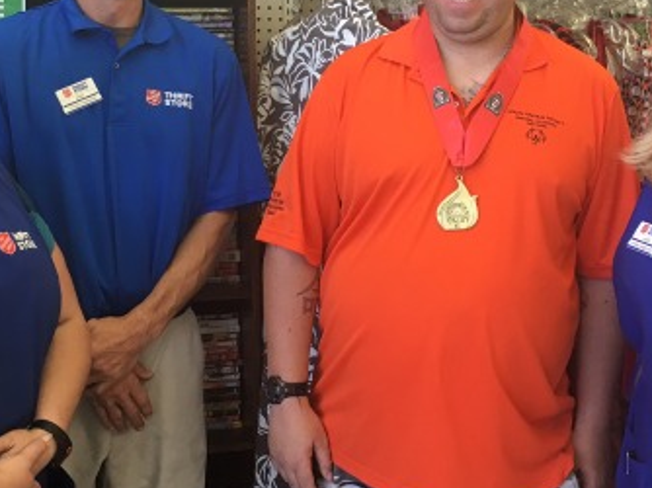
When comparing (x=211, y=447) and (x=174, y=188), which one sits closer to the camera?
(x=174, y=188)

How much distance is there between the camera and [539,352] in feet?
5.79

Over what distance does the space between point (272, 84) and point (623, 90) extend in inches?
37.3

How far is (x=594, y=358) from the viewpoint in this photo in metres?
1.89

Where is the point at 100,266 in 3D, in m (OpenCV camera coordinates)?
(-0.50, 0.05, 2.07)

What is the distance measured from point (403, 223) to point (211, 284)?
3.57 feet

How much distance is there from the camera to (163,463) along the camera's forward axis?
225 centimetres

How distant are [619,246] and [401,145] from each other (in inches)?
17.2

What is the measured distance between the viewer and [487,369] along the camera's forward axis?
1.71 meters

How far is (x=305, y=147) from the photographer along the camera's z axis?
6.11ft

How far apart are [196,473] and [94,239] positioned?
64 centimetres

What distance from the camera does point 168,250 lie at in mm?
2129

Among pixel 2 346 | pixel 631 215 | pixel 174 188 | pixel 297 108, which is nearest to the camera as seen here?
pixel 2 346

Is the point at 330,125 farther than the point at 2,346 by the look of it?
Yes

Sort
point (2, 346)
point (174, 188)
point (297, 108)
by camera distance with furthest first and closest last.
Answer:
point (297, 108), point (174, 188), point (2, 346)

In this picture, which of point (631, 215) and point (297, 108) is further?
point (297, 108)

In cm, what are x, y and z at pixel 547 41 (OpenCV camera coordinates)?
(44, -40, 186)

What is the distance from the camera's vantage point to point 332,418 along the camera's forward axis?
187 cm

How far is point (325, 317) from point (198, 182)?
51cm

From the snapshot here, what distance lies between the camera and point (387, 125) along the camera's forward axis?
1776 millimetres

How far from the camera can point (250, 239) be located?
266 centimetres

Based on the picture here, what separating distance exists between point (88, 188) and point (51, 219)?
105 millimetres

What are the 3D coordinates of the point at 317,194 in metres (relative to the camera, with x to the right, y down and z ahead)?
(-0.02, -0.10, 1.85)
